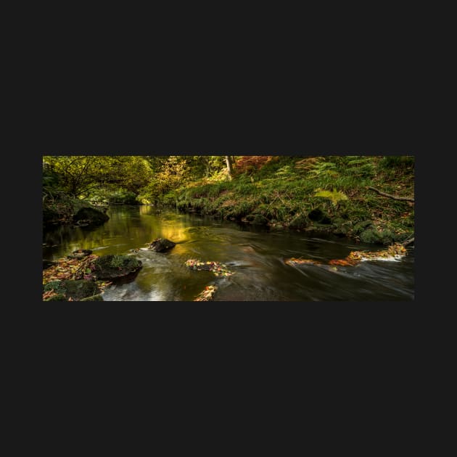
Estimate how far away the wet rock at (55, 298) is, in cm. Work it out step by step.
Edge pixels: (43, 299), (67, 298)
Physical size ≈ 30.5 cm
Size in the image = √((67 - 43)² + (299 - 298)²) = 24 px
Focal length ≈ 210 px
Depth = focal length × physical size / size in the image = 210 × 30.5 / 24 = 266.9 cm
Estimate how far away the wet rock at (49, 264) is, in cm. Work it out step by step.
Edge pixels: (42, 263), (55, 263)
Physical size ≈ 23.1 cm
Size in the image = 55 - 42 = 13 px
Depth = focal length × physical size / size in the image = 210 × 23.1 / 13 = 373.2 cm
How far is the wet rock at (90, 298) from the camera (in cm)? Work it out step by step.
Edge pixels: (79, 300), (102, 294)
Physical size ≈ 29.8 cm
Size in the image = √((102 - 79)² + (300 - 294)²) = 24 px
Depth = focal length × physical size / size in the image = 210 × 29.8 / 24 = 260.8 cm
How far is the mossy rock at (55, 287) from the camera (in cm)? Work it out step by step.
Edge pixels: (43, 287), (64, 286)
Physical size ≈ 28.4 cm
Size in the image = √((64 - 43)² + (287 - 286)²) = 21 px
Depth = focal length × physical size / size in the image = 210 × 28.4 / 21 = 284.0 cm
